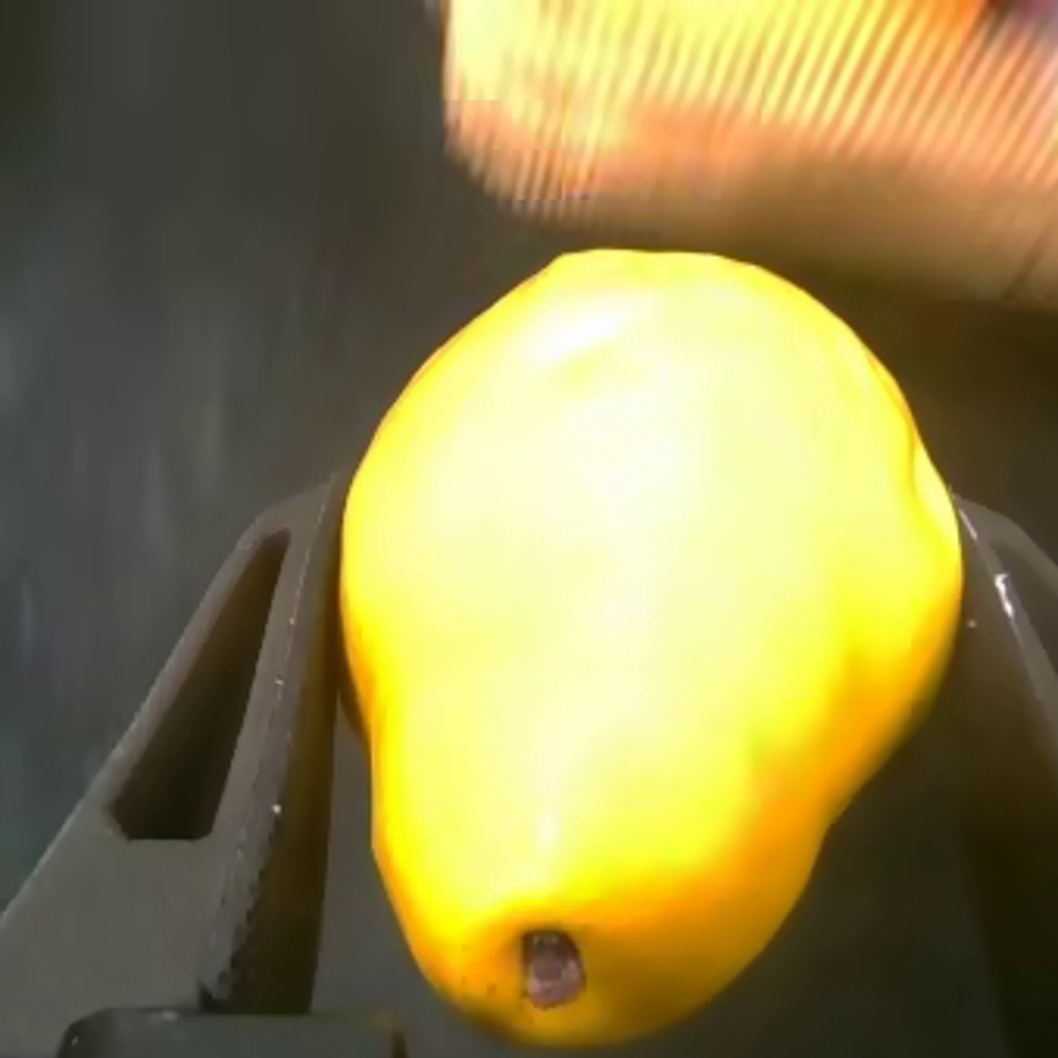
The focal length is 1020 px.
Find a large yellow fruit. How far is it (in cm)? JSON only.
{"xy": [647, 547], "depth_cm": 8.9}
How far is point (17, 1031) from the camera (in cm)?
6.8
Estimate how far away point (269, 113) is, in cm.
20.4
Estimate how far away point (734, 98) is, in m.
0.158
